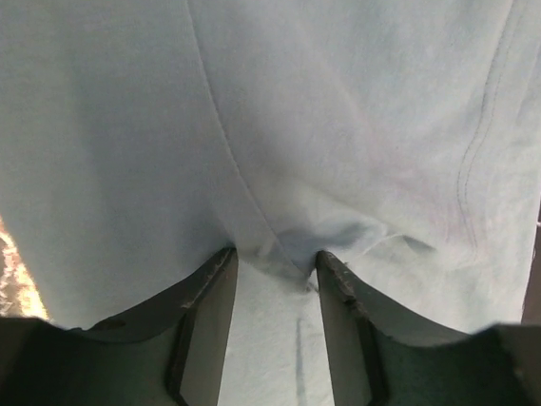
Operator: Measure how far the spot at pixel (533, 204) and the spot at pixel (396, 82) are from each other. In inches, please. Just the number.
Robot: 5.1
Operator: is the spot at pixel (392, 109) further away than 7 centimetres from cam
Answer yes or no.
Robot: Yes
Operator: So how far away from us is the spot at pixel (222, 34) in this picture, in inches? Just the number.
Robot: 4.8
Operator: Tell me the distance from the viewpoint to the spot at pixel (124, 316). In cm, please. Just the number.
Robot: 7.9
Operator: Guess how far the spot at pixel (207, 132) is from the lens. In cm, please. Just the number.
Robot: 13.0
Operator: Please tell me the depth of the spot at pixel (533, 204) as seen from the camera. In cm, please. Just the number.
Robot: 21.1
